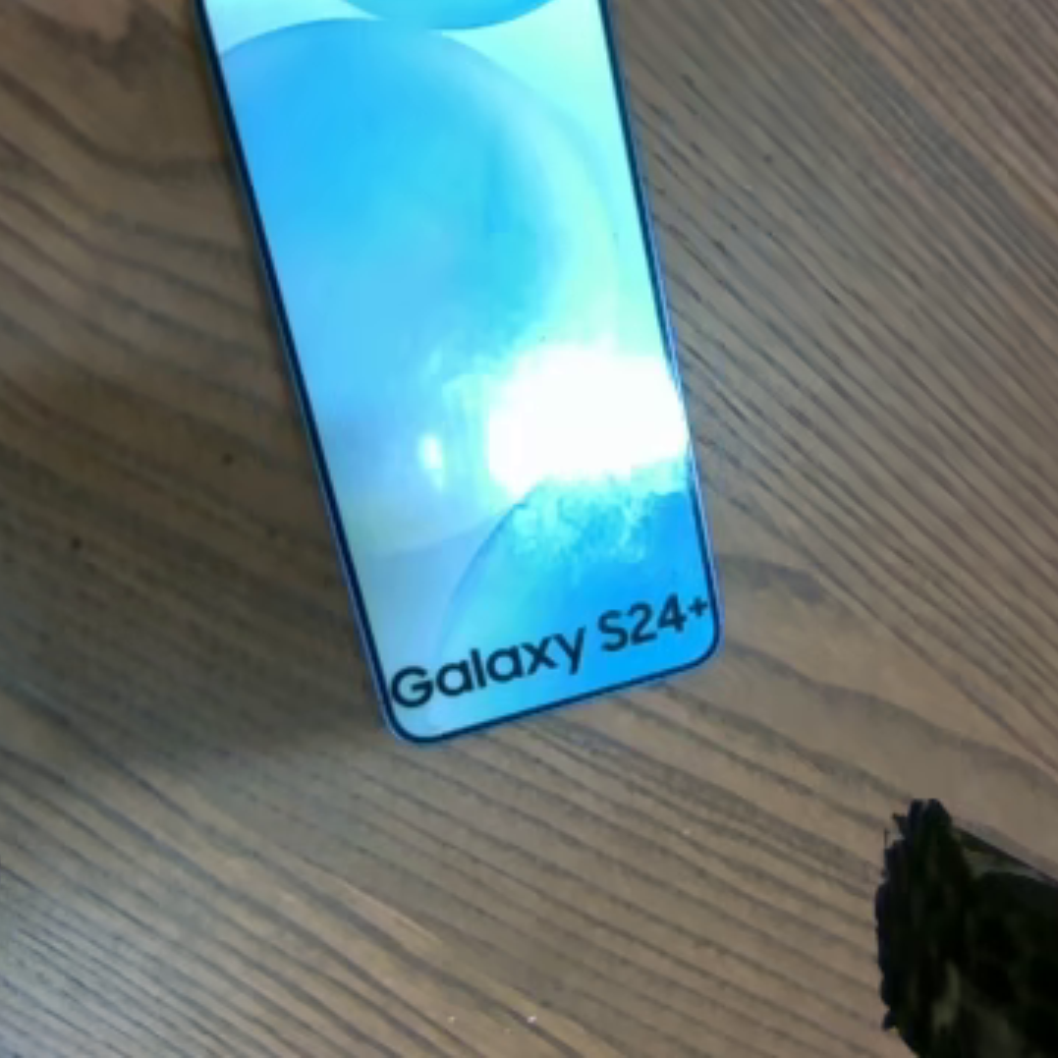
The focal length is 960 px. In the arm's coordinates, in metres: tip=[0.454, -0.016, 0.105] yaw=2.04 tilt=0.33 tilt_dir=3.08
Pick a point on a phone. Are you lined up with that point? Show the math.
Phone: pixel (425, 110)
Spot straight below the gripper: (352, 608)
Gap right in the image: about 0.014 m
Gap up in the image: about 0.098 m
Image right, in the arm's axes = (cos(yaw), sin(yaw)) = (cos(2.04), sin(2.04)) = (-0.452, 0.892)
Image up, in the arm's axes = (-sin(yaw), cos(yaw)) = (-0.892, -0.452)
Move = gap right * image right + gap up * image up = 0.014 * (-0.452, 0.892) + 0.098 * (-0.892, -0.452) = (-0.094, -0.032) m
Target = tip + move = (0.454, -0.016) + (-0.094, -0.032) = (0.360, -0.048) m
Length of the move = sqrt((-0.094)^2 + (-0.032)^2) = 0.099 m
Lined up (within 0.02 m)? 0.099 >= 0.02, so no
